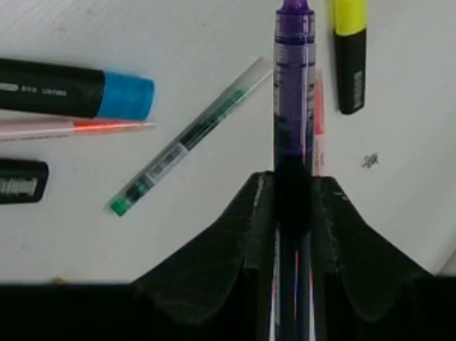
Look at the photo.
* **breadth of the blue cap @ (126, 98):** 0.028 m
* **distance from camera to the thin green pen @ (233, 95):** 0.398 m
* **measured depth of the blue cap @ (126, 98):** 0.328 m
